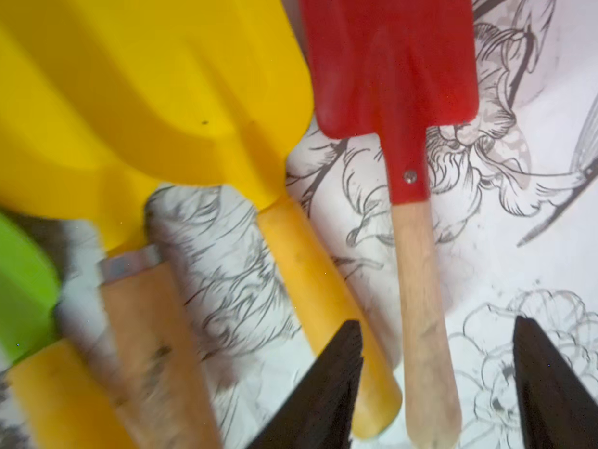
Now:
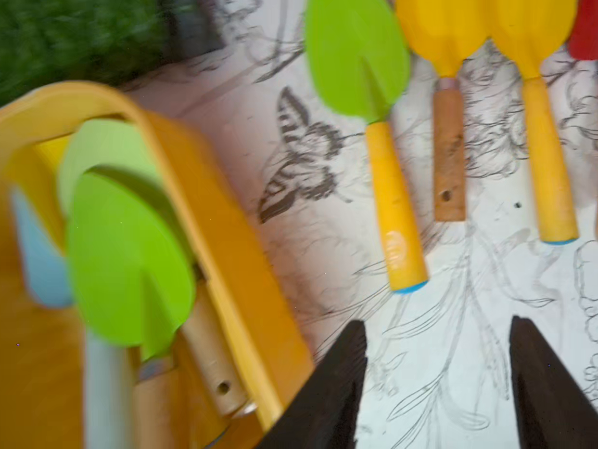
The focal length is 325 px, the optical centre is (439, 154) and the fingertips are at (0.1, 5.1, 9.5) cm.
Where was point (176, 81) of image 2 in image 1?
out of view
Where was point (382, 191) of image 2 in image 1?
out of view
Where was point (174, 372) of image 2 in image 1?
out of view
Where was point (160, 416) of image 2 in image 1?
out of view
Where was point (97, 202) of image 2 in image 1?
out of view
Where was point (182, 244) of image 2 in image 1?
out of view
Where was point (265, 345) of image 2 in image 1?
out of view
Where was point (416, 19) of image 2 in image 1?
[25, 156]
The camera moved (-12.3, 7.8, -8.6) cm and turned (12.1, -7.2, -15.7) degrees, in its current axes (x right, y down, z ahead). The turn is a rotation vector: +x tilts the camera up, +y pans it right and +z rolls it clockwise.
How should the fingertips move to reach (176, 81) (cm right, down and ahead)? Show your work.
In image 1: out of view, so can't triangulate
Depth ≈ 23.5 cm
Right of the camera ≈ -19.1 cm
Down from the camera ≈ -4.9 cm
Offset = (right, down, depth) - fingertips = (-19.1, -4.9, 23.5) - (0.1, 5.1, 9.5) = (-19.2, -10.0, 14.0) cm
Would the fingertips close on that exact spot? no
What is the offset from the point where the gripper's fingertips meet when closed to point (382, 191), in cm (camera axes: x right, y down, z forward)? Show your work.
In image 1: out of view, so can't triangulate
Depth ≈ 20.6 cm
Right of the camera = (x - centre x) × depth / focal length = (382 - 439) × 20.6 / 325 = -3.6 cm
Down from the camera = (y - centre y) × depth / focal length = (191 - 154) × 20.6 / 325 = 2.3 cm
Offset = (right, down, depth) - fingertips = (-3.6, 2.3, 20.6) - (0.1, 5.1, 9.5) = (-3.7, -2.8, 11.1) cm
Would the fingertips close on that exact spot? no
